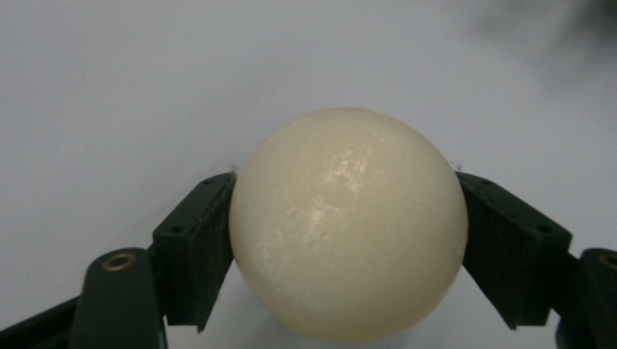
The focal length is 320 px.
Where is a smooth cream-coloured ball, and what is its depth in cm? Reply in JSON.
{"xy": [348, 215], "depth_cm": 7.2}
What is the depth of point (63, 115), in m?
0.18
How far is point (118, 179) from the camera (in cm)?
16.1
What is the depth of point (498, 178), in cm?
16.2
